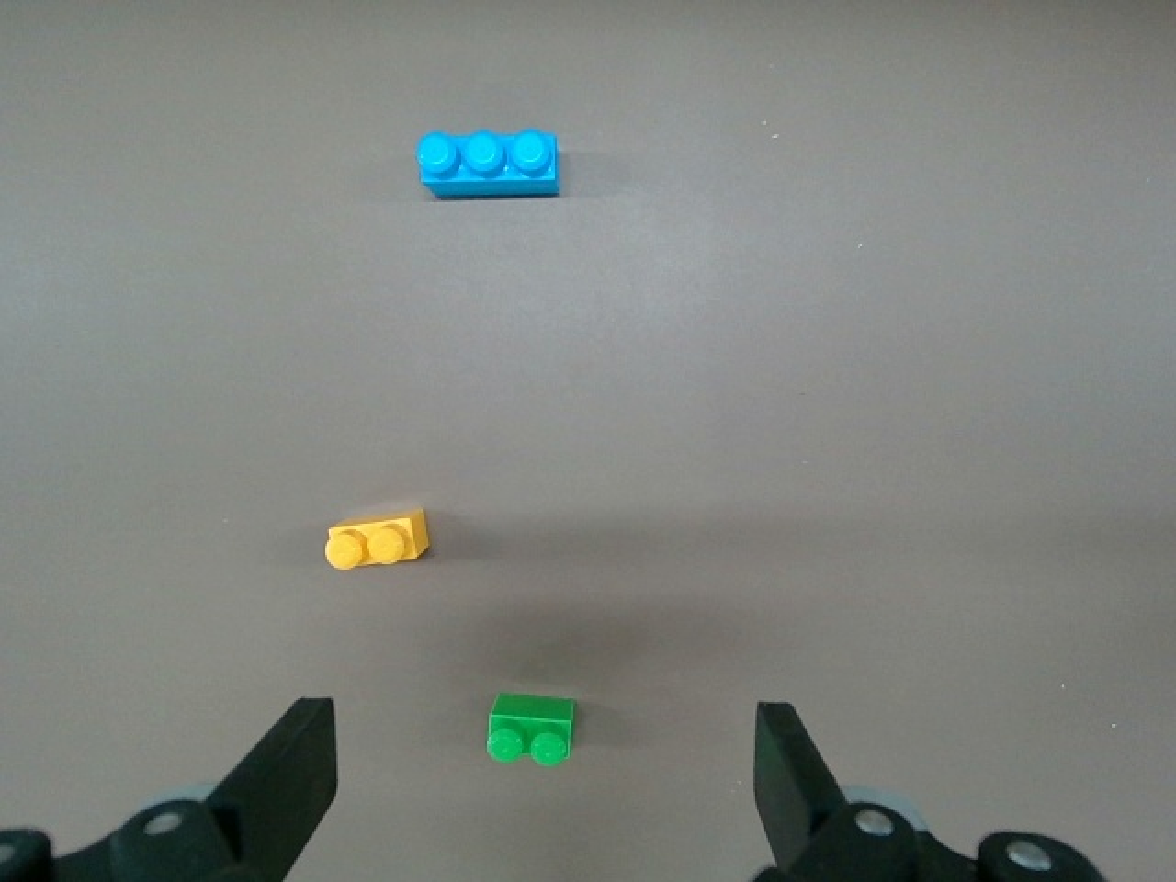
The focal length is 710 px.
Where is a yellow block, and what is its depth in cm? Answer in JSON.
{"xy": [390, 537], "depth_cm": 51.2}
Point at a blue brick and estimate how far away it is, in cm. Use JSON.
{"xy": [484, 164], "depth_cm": 48.6}
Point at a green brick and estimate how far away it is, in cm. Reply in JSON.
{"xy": [528, 724], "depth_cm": 53.2}
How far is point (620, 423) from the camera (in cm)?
54.6
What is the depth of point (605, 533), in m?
0.555
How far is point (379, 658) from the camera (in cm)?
57.0
